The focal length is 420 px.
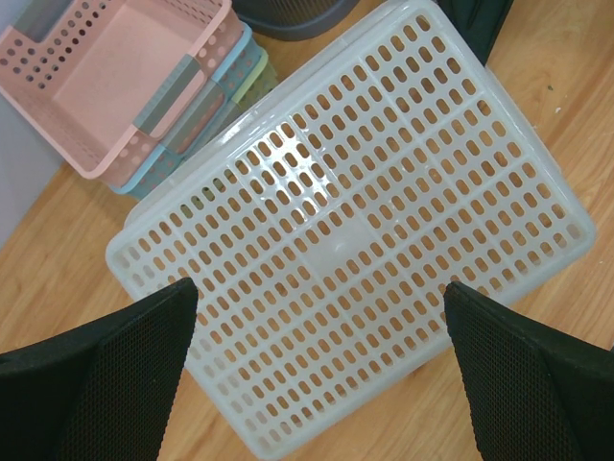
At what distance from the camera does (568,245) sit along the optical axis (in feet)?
0.81

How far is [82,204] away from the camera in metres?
0.60

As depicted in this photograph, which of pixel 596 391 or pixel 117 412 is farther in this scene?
pixel 117 412

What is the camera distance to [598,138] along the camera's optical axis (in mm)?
365

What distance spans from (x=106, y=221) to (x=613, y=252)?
0.58 m

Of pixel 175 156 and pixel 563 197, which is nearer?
pixel 563 197

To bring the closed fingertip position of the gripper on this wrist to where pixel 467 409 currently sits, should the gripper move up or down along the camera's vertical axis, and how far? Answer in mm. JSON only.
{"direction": "down", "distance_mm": 132}

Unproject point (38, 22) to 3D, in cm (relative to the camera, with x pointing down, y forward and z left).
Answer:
(-25.6, 51.8, 33.0)

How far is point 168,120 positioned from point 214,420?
0.994 feet

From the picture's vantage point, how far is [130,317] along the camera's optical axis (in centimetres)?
10.4

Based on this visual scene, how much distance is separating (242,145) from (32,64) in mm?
454

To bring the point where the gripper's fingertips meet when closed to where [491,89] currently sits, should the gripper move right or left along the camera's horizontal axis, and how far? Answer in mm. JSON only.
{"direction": "right", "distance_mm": 99}

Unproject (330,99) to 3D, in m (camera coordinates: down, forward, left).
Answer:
(-0.076, 0.240, -0.014)

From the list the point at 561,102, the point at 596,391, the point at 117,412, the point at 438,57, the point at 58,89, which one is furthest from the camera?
the point at 58,89

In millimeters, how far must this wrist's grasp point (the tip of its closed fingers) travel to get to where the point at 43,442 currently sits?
95

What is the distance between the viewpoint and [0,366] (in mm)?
70

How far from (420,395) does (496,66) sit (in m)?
0.34

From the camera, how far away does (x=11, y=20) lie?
0.51 m

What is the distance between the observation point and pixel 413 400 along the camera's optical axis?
0.36 metres

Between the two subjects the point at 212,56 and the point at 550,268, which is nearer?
the point at 550,268

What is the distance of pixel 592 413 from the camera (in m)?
0.07

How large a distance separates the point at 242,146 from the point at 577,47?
0.36m

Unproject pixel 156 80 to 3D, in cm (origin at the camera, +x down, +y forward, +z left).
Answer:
(-18.3, 51.1, 18.3)

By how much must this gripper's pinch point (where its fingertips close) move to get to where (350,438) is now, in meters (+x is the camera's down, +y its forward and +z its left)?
(0.170, 0.224, -0.035)

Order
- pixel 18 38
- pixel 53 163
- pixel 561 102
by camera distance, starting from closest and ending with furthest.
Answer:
pixel 561 102 → pixel 18 38 → pixel 53 163

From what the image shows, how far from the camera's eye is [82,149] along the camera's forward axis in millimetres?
447

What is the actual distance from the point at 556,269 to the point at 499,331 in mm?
186
